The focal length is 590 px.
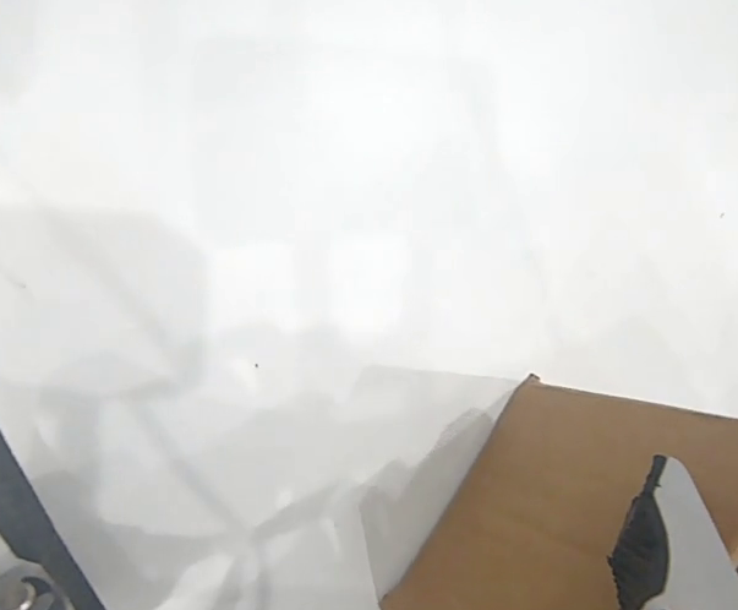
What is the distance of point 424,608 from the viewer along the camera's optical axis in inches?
5.67

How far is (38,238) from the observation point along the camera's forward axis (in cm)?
11.3

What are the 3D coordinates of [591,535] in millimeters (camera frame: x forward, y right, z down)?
(130, 53, 53)

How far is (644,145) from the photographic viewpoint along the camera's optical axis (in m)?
0.193

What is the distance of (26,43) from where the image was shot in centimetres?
11.2

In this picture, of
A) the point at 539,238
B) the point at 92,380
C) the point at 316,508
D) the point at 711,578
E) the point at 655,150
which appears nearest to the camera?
the point at 711,578

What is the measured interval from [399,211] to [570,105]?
64 mm

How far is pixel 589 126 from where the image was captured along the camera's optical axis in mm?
181

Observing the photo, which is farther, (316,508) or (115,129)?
(316,508)

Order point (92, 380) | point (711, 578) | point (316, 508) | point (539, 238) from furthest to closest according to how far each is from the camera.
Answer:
1. point (539, 238)
2. point (316, 508)
3. point (92, 380)
4. point (711, 578)

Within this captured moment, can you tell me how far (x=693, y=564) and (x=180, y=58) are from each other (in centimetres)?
13.3

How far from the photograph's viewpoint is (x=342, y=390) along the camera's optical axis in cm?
14.4

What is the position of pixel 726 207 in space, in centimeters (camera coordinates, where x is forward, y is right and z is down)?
(21.7, 12.6, -3.4)

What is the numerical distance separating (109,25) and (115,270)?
4.5 cm

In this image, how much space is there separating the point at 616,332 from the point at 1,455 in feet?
0.565

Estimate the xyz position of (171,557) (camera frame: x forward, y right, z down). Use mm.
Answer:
(123, -45, 56)

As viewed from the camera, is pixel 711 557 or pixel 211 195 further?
pixel 211 195

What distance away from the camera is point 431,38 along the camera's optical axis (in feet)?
0.505

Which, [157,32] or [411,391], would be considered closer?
[157,32]

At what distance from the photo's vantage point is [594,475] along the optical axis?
13.9cm

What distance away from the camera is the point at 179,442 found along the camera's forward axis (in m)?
0.125

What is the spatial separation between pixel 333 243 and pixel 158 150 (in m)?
0.042

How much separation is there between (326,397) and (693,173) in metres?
0.149
